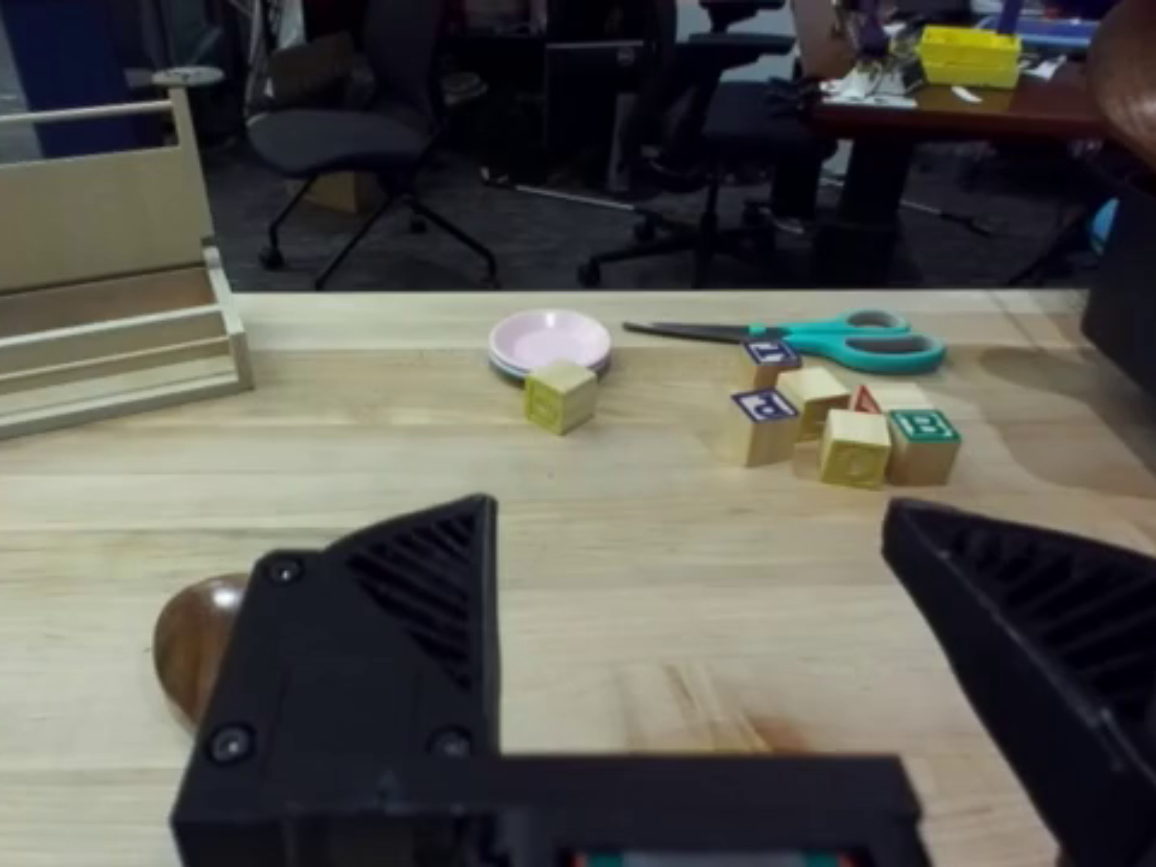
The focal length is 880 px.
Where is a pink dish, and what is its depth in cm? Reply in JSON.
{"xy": [538, 338], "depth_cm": 59.5}
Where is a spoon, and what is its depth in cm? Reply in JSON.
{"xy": [196, 622], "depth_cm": 34.0}
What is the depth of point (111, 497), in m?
0.466
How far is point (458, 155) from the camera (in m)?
3.752
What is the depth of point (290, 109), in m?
2.564
